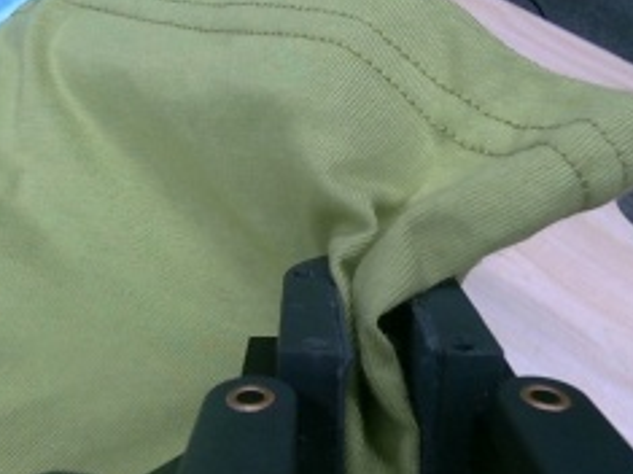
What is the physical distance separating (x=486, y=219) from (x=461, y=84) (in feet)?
0.12

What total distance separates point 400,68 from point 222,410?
0.254 feet

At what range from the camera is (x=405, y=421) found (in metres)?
0.08

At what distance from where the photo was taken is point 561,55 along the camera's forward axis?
344 mm

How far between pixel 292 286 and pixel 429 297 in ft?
0.07

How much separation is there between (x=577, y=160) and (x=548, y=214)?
0.01 meters

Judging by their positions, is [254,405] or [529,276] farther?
[529,276]

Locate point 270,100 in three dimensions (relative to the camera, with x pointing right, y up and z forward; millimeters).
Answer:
(-9, 26, 112)

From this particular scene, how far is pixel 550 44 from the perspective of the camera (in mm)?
348

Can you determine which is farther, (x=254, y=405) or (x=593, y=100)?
(x=593, y=100)

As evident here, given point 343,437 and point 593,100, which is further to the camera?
point 593,100

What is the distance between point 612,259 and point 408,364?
0.23 metres

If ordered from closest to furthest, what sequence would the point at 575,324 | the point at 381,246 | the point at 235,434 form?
the point at 235,434 → the point at 381,246 → the point at 575,324

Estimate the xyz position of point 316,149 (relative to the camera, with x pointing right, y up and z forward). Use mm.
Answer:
(0, 15, 104)

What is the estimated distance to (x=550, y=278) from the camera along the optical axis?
0.27 metres

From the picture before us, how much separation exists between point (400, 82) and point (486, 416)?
0.07 m

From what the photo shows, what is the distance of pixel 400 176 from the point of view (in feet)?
0.34

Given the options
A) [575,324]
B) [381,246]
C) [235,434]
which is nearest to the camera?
[235,434]

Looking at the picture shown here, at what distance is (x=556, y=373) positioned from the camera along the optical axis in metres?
0.24

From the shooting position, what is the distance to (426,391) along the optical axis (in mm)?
77

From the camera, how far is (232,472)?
0.06 meters

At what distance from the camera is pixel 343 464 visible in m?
0.08

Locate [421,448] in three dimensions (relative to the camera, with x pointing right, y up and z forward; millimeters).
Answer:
(14, -29, 79)
